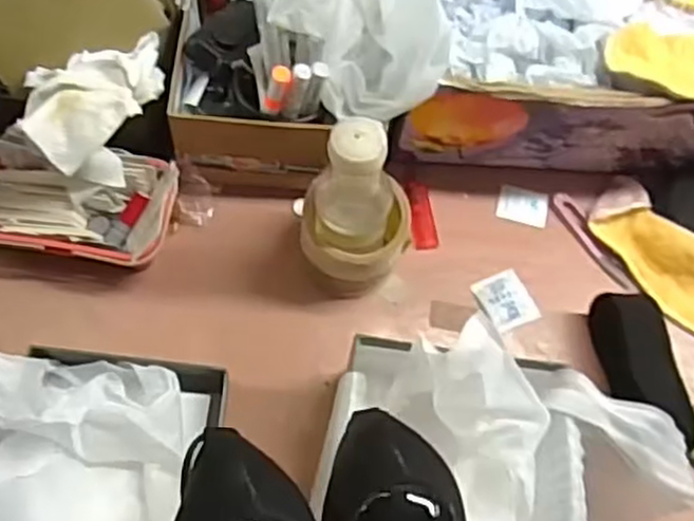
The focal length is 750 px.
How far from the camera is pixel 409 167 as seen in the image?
0.70m

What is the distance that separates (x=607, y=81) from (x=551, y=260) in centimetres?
16.7

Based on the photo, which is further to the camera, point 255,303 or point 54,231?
point 255,303

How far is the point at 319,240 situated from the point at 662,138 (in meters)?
0.31

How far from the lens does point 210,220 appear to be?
2.219ft

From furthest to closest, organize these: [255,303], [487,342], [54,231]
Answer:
[255,303] > [54,231] > [487,342]

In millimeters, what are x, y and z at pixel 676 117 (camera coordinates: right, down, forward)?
(269, -118, 631)

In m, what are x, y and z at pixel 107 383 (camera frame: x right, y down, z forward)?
(-0.185, 0.094, 0.574)

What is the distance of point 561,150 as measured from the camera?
689mm

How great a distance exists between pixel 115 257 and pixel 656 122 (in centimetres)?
45.9

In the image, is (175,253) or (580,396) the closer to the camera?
(580,396)

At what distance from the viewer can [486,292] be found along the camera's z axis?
26.65 inches

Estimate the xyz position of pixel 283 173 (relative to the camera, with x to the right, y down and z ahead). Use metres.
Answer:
(-0.057, -0.078, 0.667)

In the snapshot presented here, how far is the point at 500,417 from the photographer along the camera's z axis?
1.794 feet

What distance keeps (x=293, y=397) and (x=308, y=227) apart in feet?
0.45

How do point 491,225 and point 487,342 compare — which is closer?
point 487,342

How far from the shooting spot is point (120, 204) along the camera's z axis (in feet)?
2.07

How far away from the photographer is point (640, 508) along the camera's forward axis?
1.921ft

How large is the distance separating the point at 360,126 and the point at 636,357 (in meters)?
0.29

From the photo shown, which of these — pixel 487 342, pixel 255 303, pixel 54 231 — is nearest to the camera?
pixel 487 342

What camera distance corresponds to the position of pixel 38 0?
23.05 inches

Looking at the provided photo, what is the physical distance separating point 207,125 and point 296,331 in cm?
19.6

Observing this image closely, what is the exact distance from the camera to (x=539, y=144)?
0.68 m
